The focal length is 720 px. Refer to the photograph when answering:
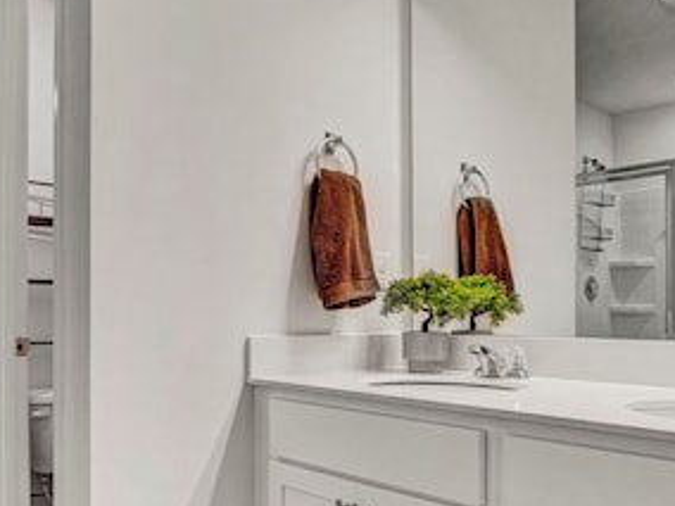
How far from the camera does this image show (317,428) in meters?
1.64

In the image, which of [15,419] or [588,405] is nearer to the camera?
[588,405]

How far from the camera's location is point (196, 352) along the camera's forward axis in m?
1.73

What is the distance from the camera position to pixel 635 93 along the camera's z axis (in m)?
1.82

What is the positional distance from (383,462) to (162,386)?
56 centimetres

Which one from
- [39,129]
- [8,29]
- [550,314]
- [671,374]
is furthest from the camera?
[39,129]

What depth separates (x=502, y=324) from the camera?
204cm

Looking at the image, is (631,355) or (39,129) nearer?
(631,355)

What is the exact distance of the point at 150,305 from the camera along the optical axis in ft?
5.44

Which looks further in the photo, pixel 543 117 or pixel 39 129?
pixel 39 129

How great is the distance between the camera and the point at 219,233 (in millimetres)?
1805

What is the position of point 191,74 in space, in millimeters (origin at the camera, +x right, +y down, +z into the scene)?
(-354, -429, 1782)

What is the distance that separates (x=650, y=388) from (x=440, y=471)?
625 mm

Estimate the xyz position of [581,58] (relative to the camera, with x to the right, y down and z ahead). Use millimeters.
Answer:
(650, -514, 1947)

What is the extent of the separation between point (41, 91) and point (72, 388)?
1.87 meters

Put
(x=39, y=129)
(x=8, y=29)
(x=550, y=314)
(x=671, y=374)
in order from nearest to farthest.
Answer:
(x=671, y=374)
(x=550, y=314)
(x=8, y=29)
(x=39, y=129)

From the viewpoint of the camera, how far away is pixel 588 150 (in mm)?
1903

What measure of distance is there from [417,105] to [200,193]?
828 mm

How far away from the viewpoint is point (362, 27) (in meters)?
2.20

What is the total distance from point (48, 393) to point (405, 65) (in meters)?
1.83

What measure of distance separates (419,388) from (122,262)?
75cm

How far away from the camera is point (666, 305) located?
1.70m

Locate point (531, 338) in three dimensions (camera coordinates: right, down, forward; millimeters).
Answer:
(535, 239, 1965)
